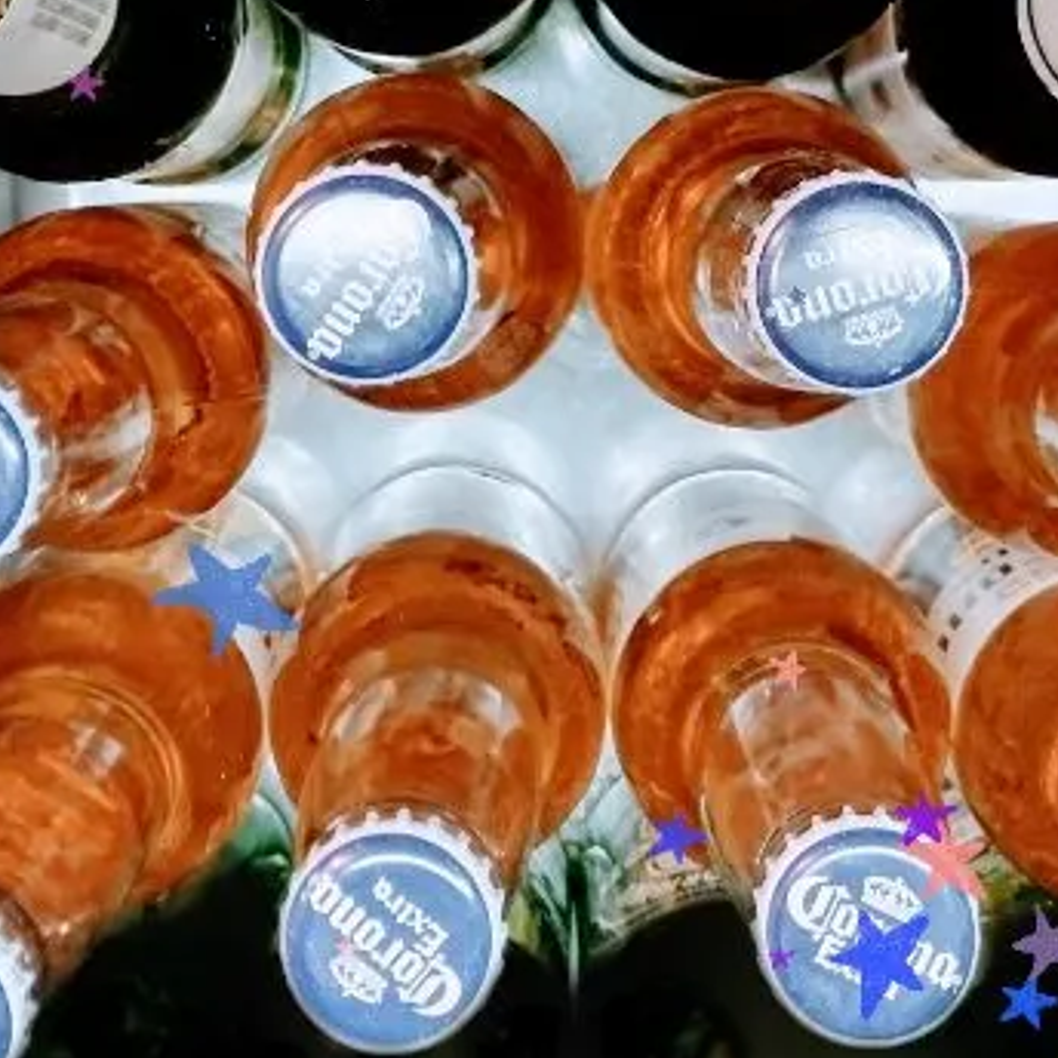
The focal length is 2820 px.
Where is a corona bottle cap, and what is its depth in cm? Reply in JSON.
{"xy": [392, 933], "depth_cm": 35.9}
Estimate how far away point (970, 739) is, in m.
0.440
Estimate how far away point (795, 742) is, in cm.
39.0
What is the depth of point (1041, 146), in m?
0.433
